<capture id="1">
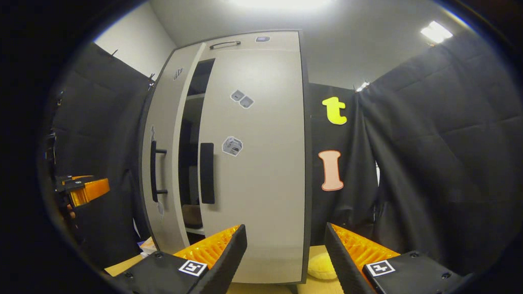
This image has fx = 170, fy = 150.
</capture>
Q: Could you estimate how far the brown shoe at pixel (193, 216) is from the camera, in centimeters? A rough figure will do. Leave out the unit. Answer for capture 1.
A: 41
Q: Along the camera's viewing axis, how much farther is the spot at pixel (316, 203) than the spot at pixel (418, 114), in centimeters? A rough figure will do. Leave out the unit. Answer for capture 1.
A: 44
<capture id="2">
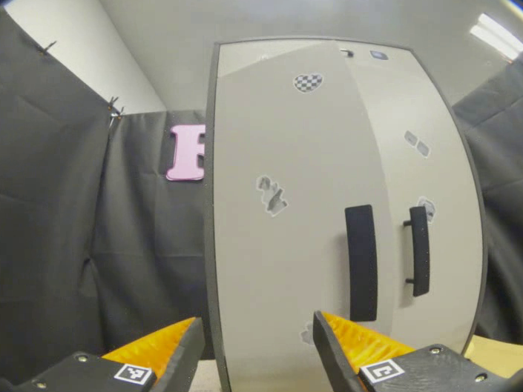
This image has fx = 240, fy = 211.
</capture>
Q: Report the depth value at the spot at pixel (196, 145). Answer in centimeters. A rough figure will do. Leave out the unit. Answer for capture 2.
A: 40
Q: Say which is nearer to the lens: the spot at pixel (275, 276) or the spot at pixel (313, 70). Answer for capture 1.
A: spot at pixel (275, 276)
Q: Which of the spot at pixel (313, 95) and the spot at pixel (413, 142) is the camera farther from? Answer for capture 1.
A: spot at pixel (313, 95)
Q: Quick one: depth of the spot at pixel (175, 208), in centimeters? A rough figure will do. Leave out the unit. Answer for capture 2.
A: 37
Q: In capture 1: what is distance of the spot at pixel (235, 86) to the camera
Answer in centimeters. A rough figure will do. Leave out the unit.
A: 36
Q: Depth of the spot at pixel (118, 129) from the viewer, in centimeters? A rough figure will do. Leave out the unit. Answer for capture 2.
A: 39
